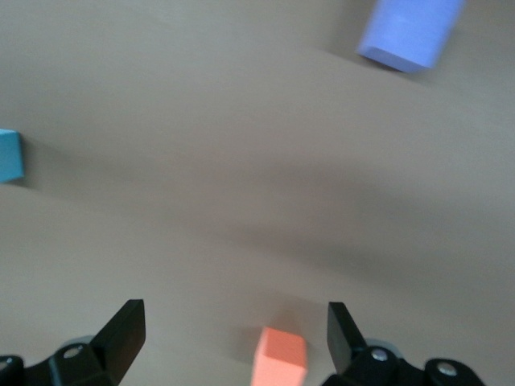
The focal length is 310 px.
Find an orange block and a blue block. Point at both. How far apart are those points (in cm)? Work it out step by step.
Orange block: pixel (279, 357), depth ≈ 42.5 cm
Blue block: pixel (9, 155), depth ≈ 40.1 cm
Difference across the image ≈ 44.7 cm
Depth difference = 42.5 − 40.1 = 2.4 cm
Distance = √(difference across the image² + depth difference²) = √(44.7² + 2.4²) = 44.8 cm
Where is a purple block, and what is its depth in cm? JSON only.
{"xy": [412, 31], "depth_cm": 28.6}
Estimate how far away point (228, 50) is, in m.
0.355
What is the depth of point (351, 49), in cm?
34.4
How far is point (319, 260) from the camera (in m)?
0.427
